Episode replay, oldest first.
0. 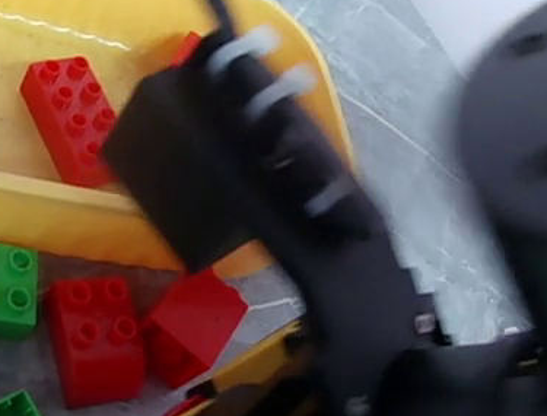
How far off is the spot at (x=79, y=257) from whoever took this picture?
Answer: It's 248 mm away.
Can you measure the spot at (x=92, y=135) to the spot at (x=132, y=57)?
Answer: They're about 85 mm apart.
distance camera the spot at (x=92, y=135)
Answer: That's 270 mm.
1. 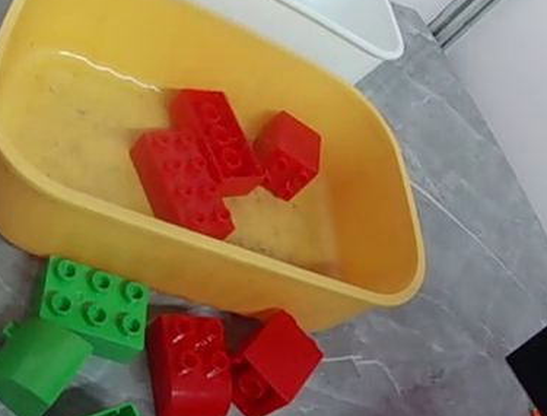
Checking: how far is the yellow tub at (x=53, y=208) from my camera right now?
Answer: Estimated at 225 mm.
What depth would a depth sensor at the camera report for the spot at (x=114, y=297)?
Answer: It's roughly 258 mm from the lens.
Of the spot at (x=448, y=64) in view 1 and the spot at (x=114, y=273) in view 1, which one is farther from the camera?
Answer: Farther: the spot at (x=448, y=64) in view 1
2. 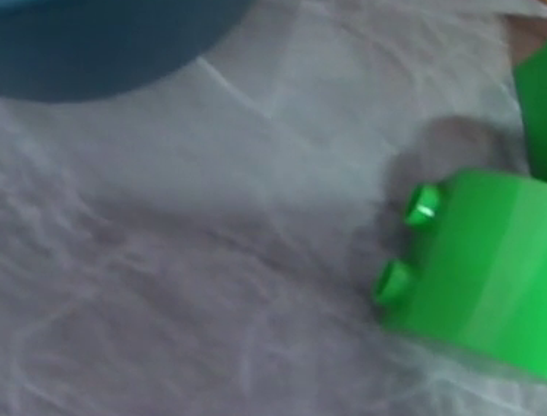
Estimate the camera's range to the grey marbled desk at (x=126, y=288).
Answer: The camera is 113 mm from the grey marbled desk at (x=126, y=288).
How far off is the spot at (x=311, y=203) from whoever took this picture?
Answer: It's 120 mm away.
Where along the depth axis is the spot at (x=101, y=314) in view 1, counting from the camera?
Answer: I'd say 248 mm.
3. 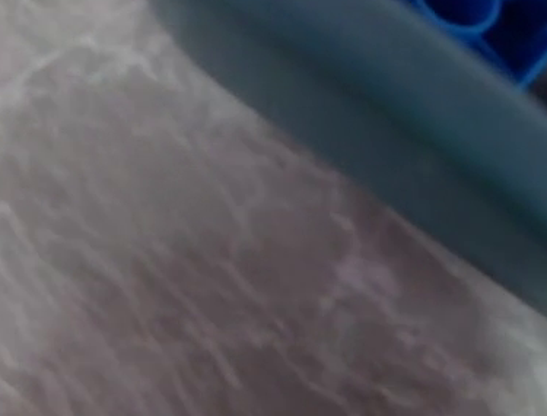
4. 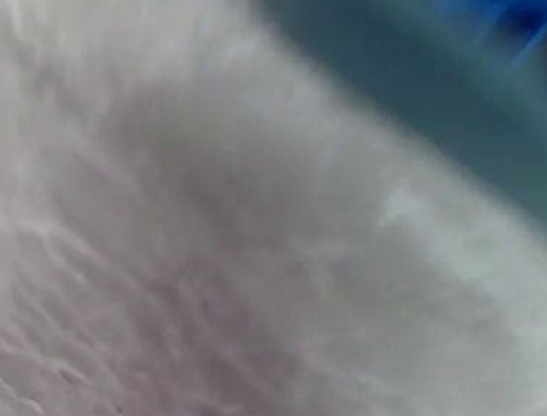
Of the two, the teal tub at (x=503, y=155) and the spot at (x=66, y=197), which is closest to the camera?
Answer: The closer one is the teal tub at (x=503, y=155).
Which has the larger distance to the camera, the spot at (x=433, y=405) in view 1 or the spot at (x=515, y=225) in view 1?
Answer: the spot at (x=515, y=225) in view 1
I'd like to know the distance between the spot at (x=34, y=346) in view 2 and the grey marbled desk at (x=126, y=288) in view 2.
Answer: Best guess: 21 mm.
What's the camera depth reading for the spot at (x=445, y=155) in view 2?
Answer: I'd estimate 126 mm.
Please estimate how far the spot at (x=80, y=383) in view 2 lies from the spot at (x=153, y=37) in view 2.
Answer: Straight line: 65 mm.
